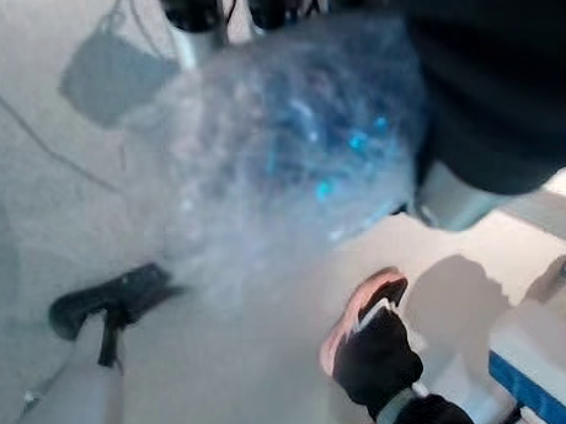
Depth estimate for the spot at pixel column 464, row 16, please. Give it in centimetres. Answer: 6.1 cm
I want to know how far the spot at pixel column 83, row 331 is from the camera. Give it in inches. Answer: 21.3 in
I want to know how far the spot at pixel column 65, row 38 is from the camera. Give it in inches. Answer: 19.4 in
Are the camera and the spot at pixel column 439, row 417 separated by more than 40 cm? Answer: yes
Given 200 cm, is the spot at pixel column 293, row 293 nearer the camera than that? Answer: yes
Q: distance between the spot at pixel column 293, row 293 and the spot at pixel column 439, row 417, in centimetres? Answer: 36.2 cm
